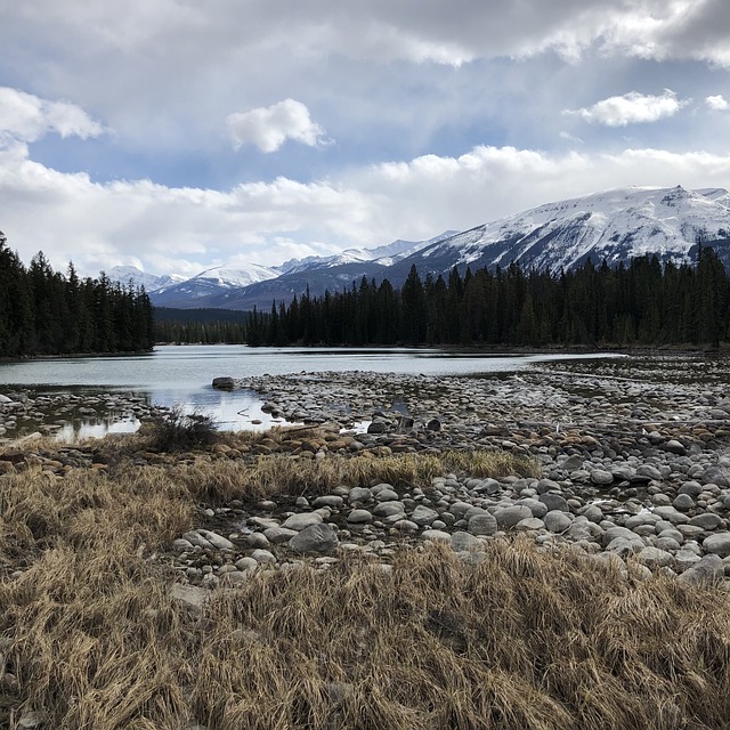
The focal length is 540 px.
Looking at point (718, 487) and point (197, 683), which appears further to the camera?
point (718, 487)

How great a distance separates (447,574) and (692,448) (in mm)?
9029

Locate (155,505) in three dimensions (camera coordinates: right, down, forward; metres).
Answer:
(-2.33, 1.57, 5.96)

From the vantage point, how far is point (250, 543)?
5484mm

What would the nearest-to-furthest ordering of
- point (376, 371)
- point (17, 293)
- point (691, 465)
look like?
1. point (691, 465)
2. point (376, 371)
3. point (17, 293)

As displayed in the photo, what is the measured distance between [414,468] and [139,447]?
6.36 metres

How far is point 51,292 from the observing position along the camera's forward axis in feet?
258

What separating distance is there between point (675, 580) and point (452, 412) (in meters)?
14.6

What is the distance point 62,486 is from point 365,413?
515 inches

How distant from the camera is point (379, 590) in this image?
394cm

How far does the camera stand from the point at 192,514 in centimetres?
620

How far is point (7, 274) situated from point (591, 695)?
78.4 metres

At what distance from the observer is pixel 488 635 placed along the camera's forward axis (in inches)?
133

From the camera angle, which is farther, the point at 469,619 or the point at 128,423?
the point at 128,423

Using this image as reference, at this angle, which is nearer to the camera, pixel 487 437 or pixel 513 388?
pixel 487 437

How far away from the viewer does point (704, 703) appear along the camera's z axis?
267cm

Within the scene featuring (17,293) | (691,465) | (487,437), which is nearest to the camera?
(691,465)

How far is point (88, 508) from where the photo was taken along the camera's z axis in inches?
232

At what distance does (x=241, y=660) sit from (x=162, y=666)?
429 mm

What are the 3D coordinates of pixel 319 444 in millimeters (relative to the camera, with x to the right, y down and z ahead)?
(-974, 1714, 11570)

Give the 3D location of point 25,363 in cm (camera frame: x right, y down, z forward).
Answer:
(-3660, -18, 5772)

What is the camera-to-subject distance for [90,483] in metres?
7.10

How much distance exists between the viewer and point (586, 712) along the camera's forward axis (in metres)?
2.67
